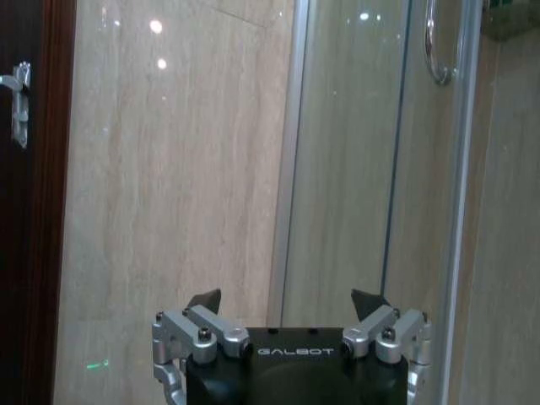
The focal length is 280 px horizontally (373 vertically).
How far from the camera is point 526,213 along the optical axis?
95.5 cm

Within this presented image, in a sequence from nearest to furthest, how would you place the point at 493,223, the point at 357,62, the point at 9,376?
the point at 357,62 → the point at 9,376 → the point at 493,223

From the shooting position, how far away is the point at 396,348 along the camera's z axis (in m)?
0.13

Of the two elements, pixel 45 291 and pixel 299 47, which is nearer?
pixel 45 291

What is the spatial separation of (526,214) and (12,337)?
154.3 centimetres

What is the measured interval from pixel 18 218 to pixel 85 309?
245 mm

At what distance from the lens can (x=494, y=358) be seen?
102.4 centimetres

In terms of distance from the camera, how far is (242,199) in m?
0.76

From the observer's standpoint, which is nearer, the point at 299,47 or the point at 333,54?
the point at 333,54

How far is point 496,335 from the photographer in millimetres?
1019

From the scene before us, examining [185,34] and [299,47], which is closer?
[185,34]

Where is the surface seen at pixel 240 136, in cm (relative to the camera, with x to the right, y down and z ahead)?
(-9.1, -13.8, 74.6)

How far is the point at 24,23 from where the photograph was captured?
649mm

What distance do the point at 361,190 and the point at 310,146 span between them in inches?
10.29

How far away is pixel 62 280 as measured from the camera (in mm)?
619

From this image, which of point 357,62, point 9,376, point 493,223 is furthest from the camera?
point 493,223

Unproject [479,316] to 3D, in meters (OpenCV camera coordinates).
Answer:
(0.812, 0.334, 1.074)

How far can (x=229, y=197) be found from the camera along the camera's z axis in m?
0.74

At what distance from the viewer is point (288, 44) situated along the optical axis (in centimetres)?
78.2

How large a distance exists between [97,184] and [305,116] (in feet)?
1.76

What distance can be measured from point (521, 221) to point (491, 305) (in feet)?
0.85

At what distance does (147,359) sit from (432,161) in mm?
706

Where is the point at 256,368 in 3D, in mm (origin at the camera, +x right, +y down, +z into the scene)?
(-7, 55, 123)
